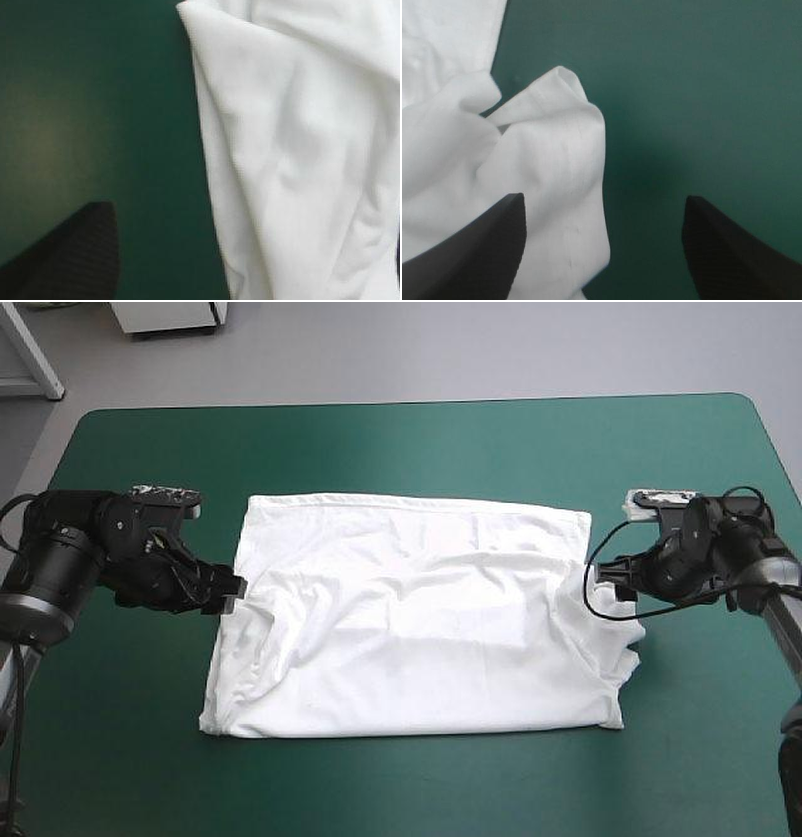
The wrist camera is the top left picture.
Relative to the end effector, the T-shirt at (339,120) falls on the right.
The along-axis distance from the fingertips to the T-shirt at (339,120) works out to 0.132 metres.
